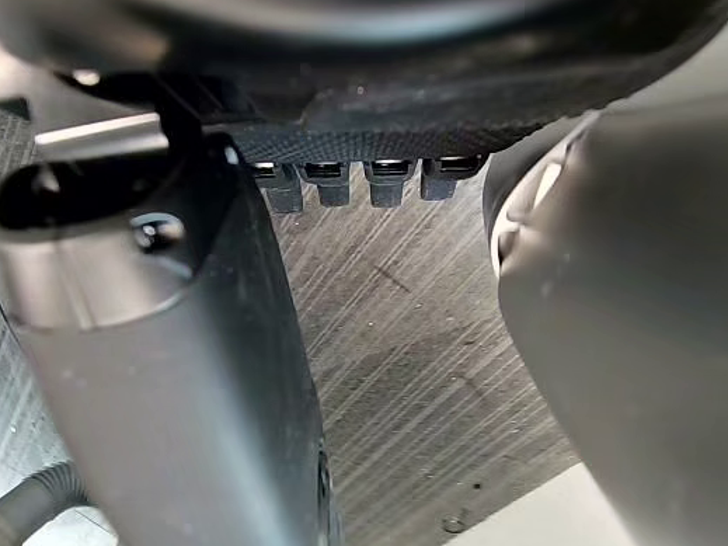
| depth order the spot at (x=378, y=250) vs the spot at (x=441, y=418) - farther | The spot at (x=441, y=418). |
| the grey floor located at (x=415, y=348) z-depth | 28.9in. |
| depth reading for the spot at (x=358, y=489) | 34.7in. |
| closest between the spot at (x=327, y=149) and the spot at (x=455, y=468) | The spot at (x=327, y=149). |
| true distance the grey floor located at (x=415, y=348) to the spot at (x=393, y=312) | 3.1in. |
| camera depth of the spot at (x=393, y=312) | 28.0in. |
